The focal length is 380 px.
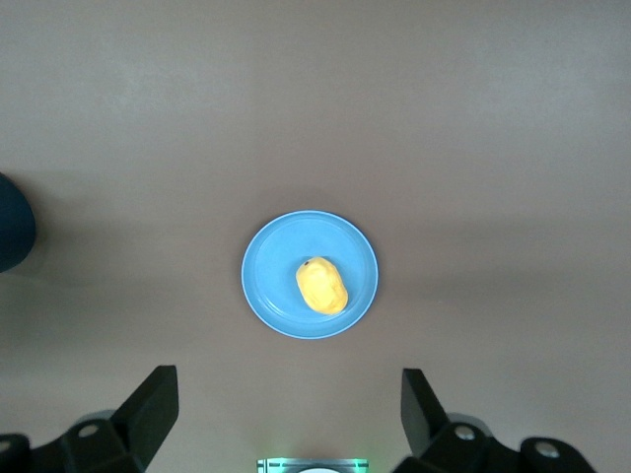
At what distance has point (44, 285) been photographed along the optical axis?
577 millimetres

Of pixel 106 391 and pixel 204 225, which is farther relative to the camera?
pixel 106 391

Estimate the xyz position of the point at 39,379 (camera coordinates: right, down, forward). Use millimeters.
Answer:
(-454, 232, 617)

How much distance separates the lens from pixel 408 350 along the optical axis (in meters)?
0.604

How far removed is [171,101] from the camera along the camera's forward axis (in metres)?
0.513

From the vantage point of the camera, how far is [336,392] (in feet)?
2.044

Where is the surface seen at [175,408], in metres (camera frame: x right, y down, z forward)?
(-0.056, 0.068, 0.150)

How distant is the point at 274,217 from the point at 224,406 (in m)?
0.333

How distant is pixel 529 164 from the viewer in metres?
0.531

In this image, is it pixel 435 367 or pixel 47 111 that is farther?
pixel 435 367

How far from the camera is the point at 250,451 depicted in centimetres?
65.3

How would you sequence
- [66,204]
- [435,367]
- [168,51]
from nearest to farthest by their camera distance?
[168,51], [66,204], [435,367]

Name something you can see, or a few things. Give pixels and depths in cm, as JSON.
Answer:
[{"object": "potato", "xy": [322, 286], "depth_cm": 52.9}]

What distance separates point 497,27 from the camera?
0.489m

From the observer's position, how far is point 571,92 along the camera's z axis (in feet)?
1.667

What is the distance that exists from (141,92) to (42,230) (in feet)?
0.832

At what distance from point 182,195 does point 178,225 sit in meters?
0.044

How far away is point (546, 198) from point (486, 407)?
0.353m
